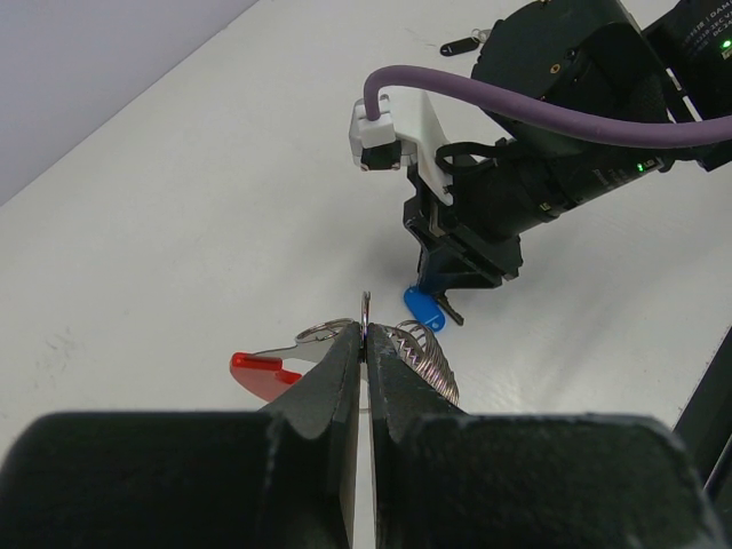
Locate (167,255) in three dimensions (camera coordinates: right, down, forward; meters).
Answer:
(-0.211, -0.027, 0.470)

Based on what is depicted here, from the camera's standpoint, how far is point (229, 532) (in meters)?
0.029

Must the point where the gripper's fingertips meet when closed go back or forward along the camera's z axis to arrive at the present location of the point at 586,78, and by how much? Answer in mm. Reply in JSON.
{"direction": "forward", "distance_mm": 46}

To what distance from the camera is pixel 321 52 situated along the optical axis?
0.583m

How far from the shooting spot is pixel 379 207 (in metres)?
0.458

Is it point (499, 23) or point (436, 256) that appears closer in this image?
point (499, 23)

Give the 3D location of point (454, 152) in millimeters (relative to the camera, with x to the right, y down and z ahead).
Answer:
(54, -81, 281)

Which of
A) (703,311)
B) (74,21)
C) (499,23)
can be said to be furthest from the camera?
(74,21)

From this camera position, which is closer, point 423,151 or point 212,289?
point 423,151

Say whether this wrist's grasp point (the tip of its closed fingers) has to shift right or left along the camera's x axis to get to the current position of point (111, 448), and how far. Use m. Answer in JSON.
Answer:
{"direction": "left", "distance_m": 0.017}

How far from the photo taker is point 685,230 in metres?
0.396

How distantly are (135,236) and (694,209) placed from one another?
55.9cm

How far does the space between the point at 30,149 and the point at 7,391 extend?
29.3cm

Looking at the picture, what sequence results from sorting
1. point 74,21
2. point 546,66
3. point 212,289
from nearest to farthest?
point 546,66 < point 212,289 < point 74,21

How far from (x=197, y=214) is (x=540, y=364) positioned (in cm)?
37.8

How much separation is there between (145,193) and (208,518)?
557 millimetres

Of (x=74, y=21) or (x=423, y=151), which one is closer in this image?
(x=423, y=151)

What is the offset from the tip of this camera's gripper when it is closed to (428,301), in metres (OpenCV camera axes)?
(0.054, 0.000, 0.247)

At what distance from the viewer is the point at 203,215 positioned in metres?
0.487

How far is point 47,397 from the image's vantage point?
1.367 ft

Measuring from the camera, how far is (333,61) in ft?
1.874

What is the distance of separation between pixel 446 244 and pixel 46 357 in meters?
0.405

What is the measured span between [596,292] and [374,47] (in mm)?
407

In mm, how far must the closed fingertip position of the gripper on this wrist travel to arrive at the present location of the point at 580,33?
157

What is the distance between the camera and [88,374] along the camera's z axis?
1.380ft

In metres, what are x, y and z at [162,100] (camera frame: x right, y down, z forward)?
(-0.271, -0.239, 0.586)

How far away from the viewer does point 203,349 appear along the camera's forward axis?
41.5 centimetres
